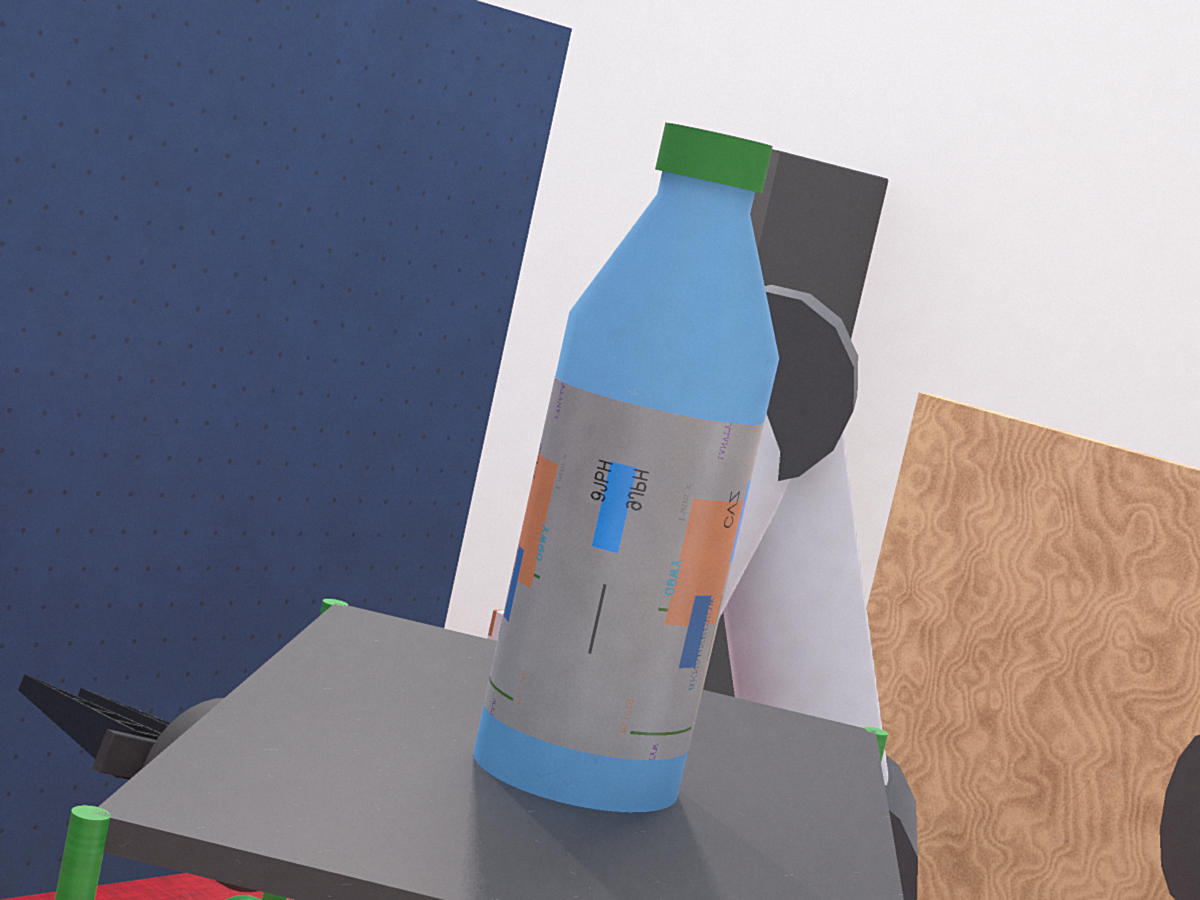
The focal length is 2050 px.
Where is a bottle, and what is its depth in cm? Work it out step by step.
Pixel: (638, 495)
Edge pixels: (569, 803), (718, 133)
Apparent size = sqrt((718 - 569)^2 + (803 - 133)^2) = 686 px
Physical size: about 18.3 cm
Depth = focal length * physical size / apparent size = 2050 * 18.3 / 686 = 54.7 cm
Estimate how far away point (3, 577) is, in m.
1.423
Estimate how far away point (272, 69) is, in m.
1.483
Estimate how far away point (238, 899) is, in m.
1.098
